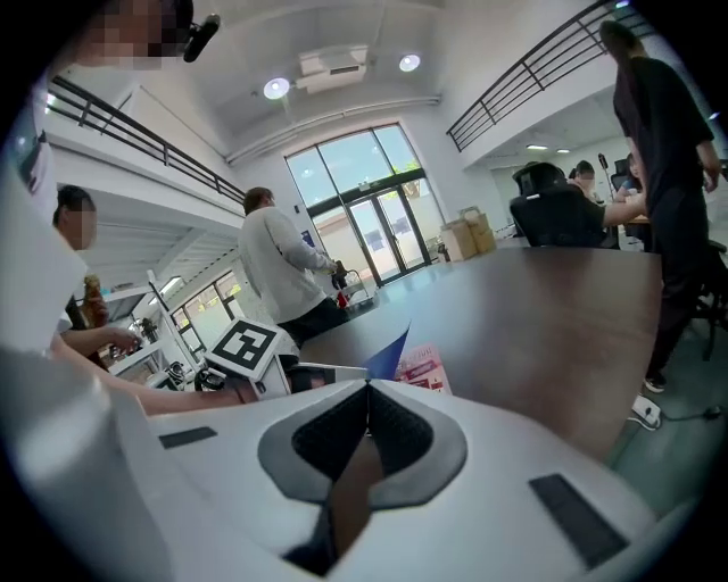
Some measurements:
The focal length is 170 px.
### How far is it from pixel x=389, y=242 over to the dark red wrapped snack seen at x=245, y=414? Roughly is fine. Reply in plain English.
No dark red wrapped snack in view, so I can't say.

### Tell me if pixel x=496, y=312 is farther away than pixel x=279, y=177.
no

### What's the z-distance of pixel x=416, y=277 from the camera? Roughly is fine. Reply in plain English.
Estimated at 401 centimetres.

